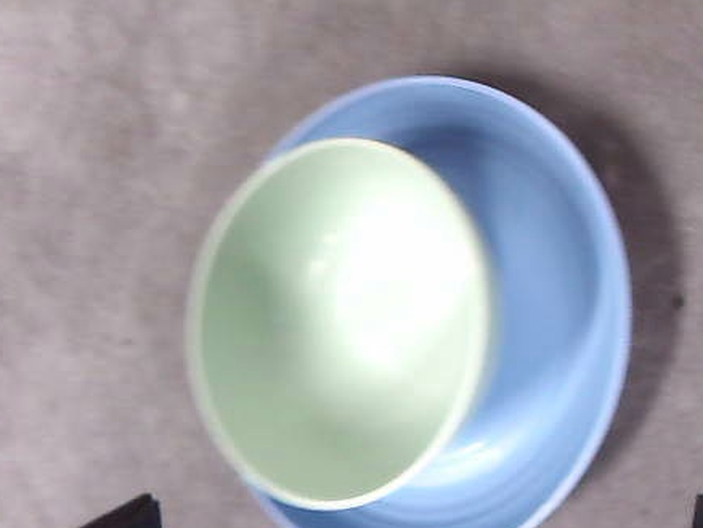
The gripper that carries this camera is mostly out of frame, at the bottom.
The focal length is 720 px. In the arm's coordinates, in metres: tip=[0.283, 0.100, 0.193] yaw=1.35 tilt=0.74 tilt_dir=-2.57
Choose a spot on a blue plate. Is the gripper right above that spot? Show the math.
Blue plate: pixel (530, 440)
Where the gripper would land: (676, 473)
Gap right in the image ≈ -0.053 m
Gap up in the image ≈ 0.011 m
Image right, in the arm's axes = (cos(yaw), sin(yaw)) = (cos(1.35), sin(1.35)) = (0.219, 0.976)
Image up, in the arm's axes = (-sin(yaw), cos(yaw)) = (-0.976, 0.219)
Move = gap right × image right + gap up × image up = -0.053 × (0.219, 0.976) + 0.011 × (-0.976, 0.219) = (-0.022, -0.049) m
New position = tip + move = (0.283, 0.100) + (-0.022, -0.049) = (0.261, 0.051) m
Distance to move = √((-0.022)² + (-0.049)²) = 0.054 m
Lined up (within 0.02 m)? 0.054 ≥ 0.02, so no
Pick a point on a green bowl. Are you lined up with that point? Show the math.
Green bowl: pixel (341, 313)
Where the gripper would land: (676, 473)
Gap right in the image ≈ -0.143 m
Gap up in the image ≈ 0.067 m
Image right, in the arm's axes = (cos(yaw), sin(yaw)) = (cos(1.35), sin(1.35)) = (0.219, 0.976)
Image up, in the arm's axes = (-sin(yaw), cos(yaw)) = (-0.976, 0.219)
Move = gap right × image right + gap up × image up = -0.143 × (0.219, 0.976) + 0.067 × (-0.976, 0.219) = (-0.097, -0.125) m
New position = tip + move = (0.283, 0.100) + (-0.097, -0.125) = (0.186, -0.025) m
Distance to move = √((-0.097)² + (-0.125)²) = 0.158 m
Lined up (within 0.02 m)? 0.158 ≥ 0.02, so no
